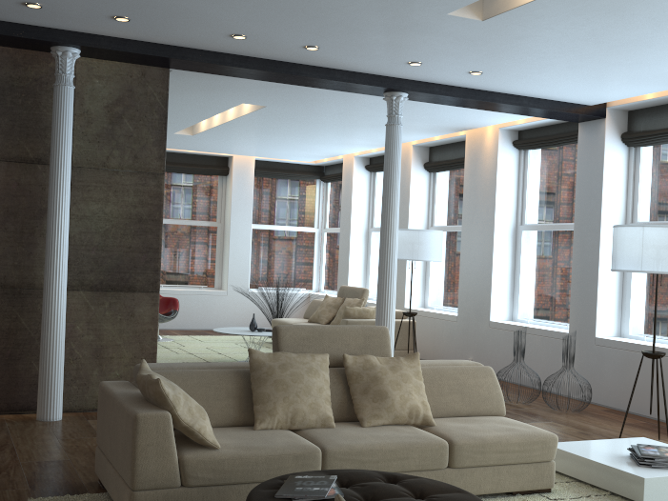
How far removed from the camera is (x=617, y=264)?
6.71 meters

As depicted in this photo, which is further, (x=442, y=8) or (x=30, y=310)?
(x=30, y=310)

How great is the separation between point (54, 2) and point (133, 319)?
266cm

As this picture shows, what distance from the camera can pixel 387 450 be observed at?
4.59m

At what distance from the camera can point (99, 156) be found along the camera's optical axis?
22.7ft

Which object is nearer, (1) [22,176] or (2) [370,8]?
(2) [370,8]

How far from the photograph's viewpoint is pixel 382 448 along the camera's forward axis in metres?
4.58

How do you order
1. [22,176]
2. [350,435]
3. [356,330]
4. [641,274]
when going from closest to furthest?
[350,435] < [356,330] < [22,176] < [641,274]

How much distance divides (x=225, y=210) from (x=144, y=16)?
892 centimetres

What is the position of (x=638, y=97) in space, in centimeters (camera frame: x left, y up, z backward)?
(-294, 147, -824)

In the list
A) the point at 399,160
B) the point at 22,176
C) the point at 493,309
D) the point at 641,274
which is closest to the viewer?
the point at 22,176

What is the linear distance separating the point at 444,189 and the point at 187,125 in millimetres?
3681

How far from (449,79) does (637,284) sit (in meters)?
2.93

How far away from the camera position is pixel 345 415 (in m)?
5.06

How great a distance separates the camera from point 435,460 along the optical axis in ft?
15.5

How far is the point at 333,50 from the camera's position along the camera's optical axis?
263 inches

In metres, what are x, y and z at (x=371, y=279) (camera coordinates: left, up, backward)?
(-0.60, -0.47, -13.75)

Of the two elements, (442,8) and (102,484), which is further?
(442,8)

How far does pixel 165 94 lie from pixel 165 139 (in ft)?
1.24

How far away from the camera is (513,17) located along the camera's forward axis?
559 cm

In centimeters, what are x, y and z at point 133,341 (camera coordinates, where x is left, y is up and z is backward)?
(168, -76, -705)

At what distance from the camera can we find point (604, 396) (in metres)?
8.47

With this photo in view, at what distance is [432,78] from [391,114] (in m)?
0.49
